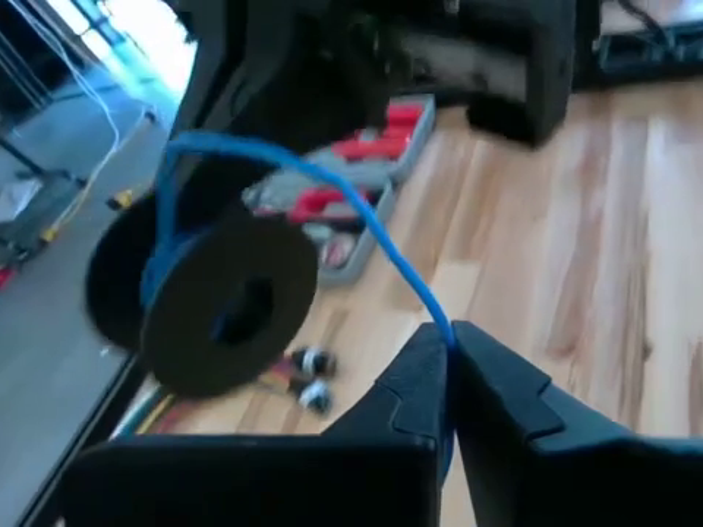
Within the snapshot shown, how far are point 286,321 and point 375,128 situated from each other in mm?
76

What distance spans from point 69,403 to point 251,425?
1.74m

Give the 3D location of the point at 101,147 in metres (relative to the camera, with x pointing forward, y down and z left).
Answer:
(3.297, -0.774, 1.654)

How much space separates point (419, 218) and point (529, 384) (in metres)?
0.40

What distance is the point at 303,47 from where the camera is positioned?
0.15 metres

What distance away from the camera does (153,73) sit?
379.8cm

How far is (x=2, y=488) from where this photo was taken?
5.529 ft

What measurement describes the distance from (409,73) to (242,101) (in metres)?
0.06

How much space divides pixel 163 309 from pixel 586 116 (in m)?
0.45

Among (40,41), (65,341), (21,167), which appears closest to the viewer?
(65,341)

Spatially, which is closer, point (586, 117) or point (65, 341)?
point (586, 117)

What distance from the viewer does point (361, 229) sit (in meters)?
0.46

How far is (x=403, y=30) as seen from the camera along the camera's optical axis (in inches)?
5.78

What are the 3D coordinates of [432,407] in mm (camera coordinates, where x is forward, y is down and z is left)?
(65, 20, -11)

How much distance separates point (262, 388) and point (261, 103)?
1.034 feet

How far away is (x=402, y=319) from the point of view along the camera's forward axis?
1.307ft

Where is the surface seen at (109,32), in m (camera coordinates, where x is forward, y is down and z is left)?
(4.068, -1.896, 1.983)

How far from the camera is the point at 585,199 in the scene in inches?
15.29

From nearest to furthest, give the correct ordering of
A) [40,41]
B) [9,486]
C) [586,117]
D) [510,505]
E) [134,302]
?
[510,505], [134,302], [586,117], [9,486], [40,41]

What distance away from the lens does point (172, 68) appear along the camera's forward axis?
12.157 feet

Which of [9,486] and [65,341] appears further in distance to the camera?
[65,341]

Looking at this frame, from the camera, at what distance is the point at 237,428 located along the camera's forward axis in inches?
15.96

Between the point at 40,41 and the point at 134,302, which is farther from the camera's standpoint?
the point at 40,41
